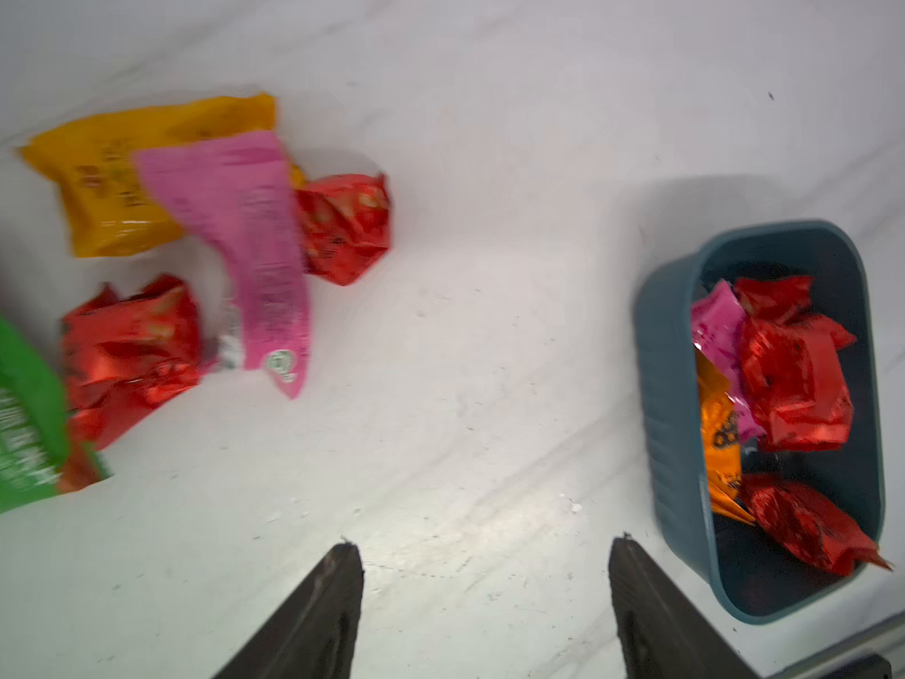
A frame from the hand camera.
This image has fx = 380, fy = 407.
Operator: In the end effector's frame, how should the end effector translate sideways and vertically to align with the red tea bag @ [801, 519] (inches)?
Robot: The gripper should go 8.9 in to the right and 5.2 in down.
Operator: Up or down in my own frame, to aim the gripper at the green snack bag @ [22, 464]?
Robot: You'd move down.
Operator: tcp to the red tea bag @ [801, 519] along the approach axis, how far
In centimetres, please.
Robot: 11.6 cm.
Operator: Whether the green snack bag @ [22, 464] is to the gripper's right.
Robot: No
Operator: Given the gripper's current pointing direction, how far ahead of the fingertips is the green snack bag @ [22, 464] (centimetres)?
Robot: Still 6.5 cm.
